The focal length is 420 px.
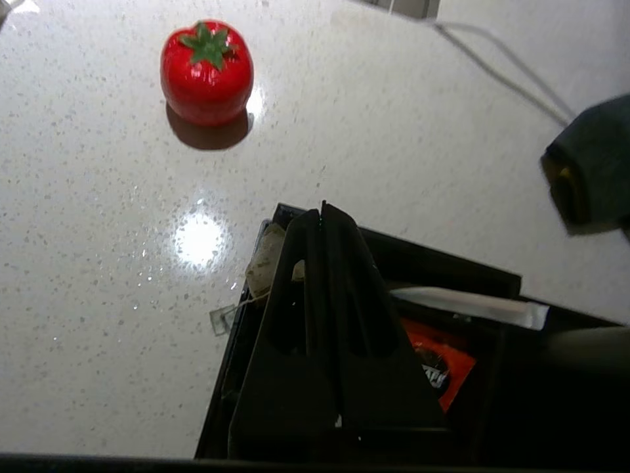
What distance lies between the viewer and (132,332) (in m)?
0.297

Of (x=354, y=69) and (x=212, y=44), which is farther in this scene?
(x=354, y=69)

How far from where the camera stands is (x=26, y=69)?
0.345 meters

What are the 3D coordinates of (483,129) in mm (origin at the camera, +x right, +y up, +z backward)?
(156, 100, -406)

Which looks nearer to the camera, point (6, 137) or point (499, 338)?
point (499, 338)

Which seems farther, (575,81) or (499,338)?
(575,81)

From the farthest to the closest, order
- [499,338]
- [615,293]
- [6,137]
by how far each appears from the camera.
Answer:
1. [615,293]
2. [6,137]
3. [499,338]

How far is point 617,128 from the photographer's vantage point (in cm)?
39.7

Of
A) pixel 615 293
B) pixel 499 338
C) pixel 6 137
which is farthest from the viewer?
pixel 615 293

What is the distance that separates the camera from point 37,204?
1.022 feet

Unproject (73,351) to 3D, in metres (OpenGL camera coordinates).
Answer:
(-0.171, -0.081, -0.286)

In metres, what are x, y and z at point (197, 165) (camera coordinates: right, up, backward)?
(-0.097, 0.058, -0.344)

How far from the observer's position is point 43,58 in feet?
1.149

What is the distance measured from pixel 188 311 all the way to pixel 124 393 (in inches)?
2.75

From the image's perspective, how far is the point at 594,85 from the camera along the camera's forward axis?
0.445 meters

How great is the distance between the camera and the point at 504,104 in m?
0.419

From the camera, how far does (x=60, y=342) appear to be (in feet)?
0.939

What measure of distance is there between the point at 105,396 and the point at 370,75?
0.348 meters

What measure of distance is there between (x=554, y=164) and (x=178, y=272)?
34.7 cm

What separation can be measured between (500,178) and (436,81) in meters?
0.110

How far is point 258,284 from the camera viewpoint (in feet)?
0.778

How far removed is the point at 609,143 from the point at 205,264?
14.49 inches

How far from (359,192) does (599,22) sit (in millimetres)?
346
